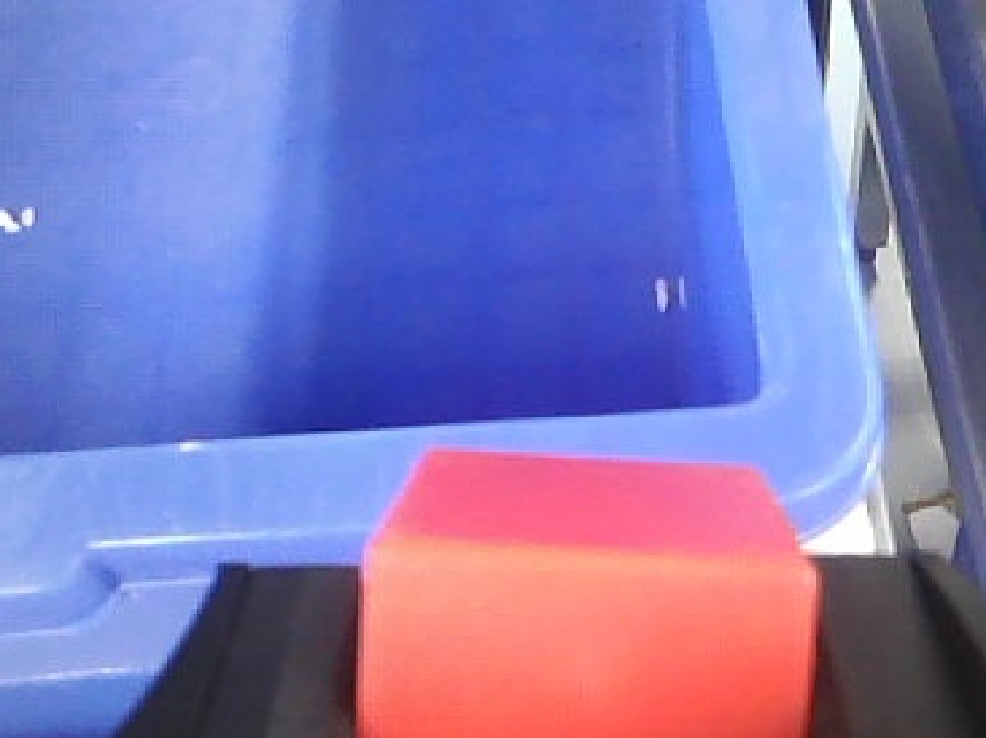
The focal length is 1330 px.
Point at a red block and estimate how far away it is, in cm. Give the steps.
Location: (583, 685)
Opposite edges: (355, 712), (808, 725)
Apparent span = sqrt((808 - 355)**2 + (725 - 712)**2) = 453 px
Physical span ~ 3.2 cm
Distance from the camera = focal length * physical span / apparent span = 1330 * 3.2 / 453 = 9.4 cm
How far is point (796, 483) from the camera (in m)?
0.190
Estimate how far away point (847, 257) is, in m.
0.208
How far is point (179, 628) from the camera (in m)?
0.262
